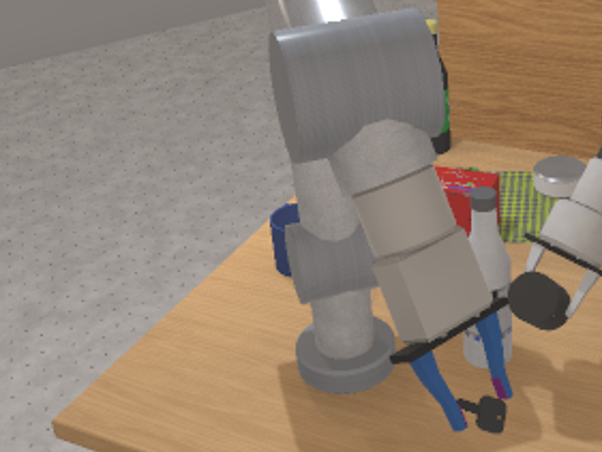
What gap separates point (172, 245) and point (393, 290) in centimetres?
219.9

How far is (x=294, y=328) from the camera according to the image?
4.638ft

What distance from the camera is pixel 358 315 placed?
4.158ft

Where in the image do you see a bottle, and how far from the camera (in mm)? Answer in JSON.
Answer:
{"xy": [538, 300], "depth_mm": 1157}

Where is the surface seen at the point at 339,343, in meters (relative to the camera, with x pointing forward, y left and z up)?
(1.281, -0.047, -0.140)

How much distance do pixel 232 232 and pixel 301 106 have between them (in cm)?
223.7

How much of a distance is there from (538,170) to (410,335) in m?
0.954

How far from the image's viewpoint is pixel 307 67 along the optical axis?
0.688 metres

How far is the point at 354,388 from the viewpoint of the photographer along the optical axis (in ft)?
4.210

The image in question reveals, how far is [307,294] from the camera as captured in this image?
1222 mm

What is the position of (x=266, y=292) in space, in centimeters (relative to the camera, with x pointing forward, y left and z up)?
(149.2, 4.7, -9.2)

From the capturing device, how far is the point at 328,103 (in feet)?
2.266

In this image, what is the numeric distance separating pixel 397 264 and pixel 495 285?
0.546 meters

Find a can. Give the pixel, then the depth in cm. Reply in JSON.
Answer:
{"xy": [558, 176], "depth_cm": 160.4}

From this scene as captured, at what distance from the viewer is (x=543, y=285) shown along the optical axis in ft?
3.801

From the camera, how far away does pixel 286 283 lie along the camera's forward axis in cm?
150.5
